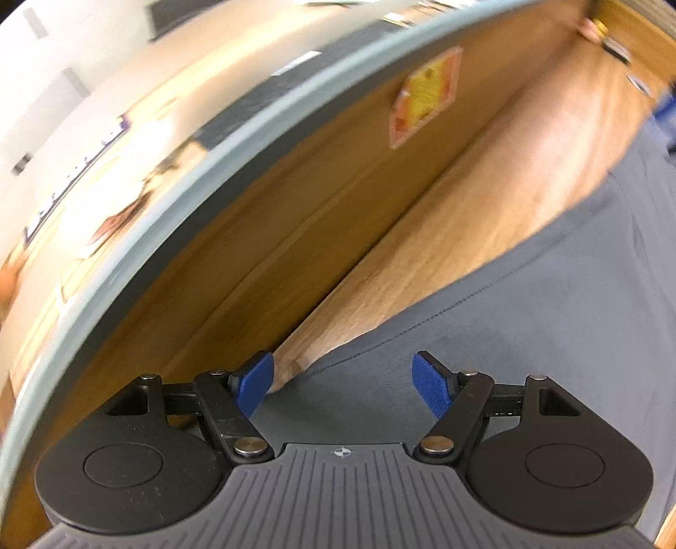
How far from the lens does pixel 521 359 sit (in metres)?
0.215

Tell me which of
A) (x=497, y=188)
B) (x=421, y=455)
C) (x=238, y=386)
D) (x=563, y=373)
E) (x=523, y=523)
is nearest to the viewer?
(x=523, y=523)

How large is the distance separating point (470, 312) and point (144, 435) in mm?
231

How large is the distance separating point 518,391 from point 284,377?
0.175 m

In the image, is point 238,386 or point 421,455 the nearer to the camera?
point 421,455

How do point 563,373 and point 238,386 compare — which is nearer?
point 238,386

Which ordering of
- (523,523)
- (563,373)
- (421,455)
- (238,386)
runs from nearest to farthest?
(523,523), (421,455), (238,386), (563,373)

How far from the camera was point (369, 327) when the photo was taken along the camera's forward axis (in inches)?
9.30

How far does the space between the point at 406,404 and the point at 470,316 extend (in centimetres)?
8.5

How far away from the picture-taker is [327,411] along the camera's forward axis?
213 millimetres

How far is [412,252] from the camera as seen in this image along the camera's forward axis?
0.838 ft

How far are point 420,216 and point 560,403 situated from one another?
21.5 centimetres

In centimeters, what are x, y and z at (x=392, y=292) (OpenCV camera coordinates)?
(3.9, 0.8, 24.5)

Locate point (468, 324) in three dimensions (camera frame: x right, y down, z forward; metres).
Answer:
(0.098, 0.033, 0.230)

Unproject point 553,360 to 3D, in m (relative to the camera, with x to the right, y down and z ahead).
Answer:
(0.173, 0.063, 0.211)

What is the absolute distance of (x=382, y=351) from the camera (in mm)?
228

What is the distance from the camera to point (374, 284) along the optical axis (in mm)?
248

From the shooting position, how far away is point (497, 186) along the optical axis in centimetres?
27.4

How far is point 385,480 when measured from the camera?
51mm

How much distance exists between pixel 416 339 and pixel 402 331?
0.012 metres

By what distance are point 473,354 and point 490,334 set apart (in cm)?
2.2

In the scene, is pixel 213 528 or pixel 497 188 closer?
pixel 213 528

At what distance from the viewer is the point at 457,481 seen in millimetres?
49
